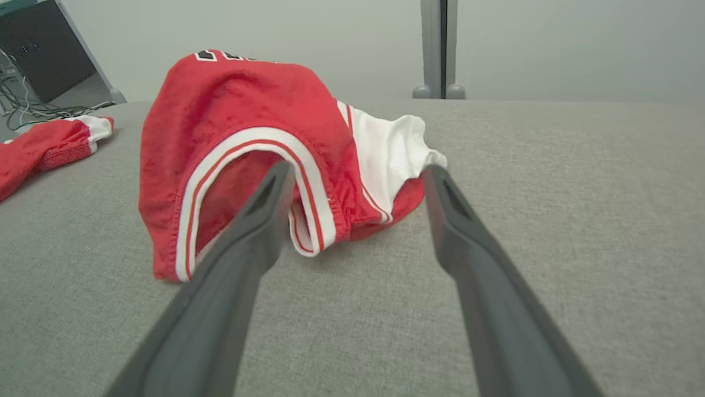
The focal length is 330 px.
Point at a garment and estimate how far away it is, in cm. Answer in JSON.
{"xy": [247, 113], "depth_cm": 20.6}
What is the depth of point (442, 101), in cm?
42.3
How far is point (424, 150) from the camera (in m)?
0.277
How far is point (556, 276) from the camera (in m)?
0.205
